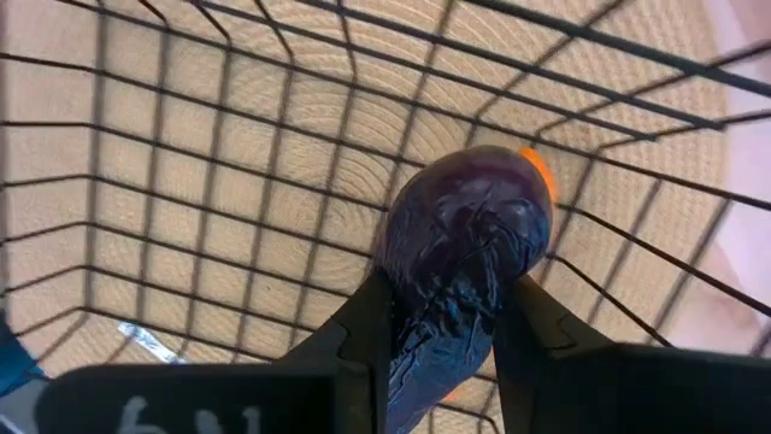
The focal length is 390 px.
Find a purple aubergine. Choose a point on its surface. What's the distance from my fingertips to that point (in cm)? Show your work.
Where the fingertips would meet: pixel (428, 284), depth ≈ 10.9 cm
Purple aubergine: pixel (464, 233), depth ≈ 8.6 cm
Forward = object depth - fingertip depth = 8.6 - 10.9 = -2.3 cm
Right of the fingertips ≈ 0.6 cm
Down from the fingertips ≈ -1.5 cm
Straight-line distance = sqrt(forward^2 + right^2 + down^2) = sqrt((-2.3)^2 + 0.6^2 + (-1.5)^2) = 2.8 cm
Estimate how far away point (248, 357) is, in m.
0.22
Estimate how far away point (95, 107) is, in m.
0.18
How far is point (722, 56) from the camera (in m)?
0.16
